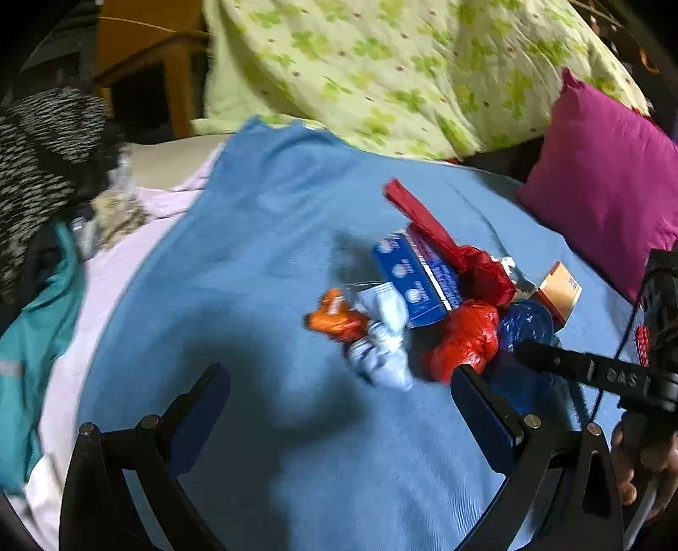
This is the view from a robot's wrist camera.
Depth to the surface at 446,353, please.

Roughly 0.178 m.

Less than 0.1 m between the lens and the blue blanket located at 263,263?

No.

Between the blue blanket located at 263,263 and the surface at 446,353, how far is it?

Roughly 0.212 m.

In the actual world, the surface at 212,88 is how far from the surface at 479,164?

Roughly 0.949 m.

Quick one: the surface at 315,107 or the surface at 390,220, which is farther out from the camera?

The surface at 315,107.

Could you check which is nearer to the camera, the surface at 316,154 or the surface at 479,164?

The surface at 316,154.

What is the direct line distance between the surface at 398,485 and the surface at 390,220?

Roughly 0.322 m.

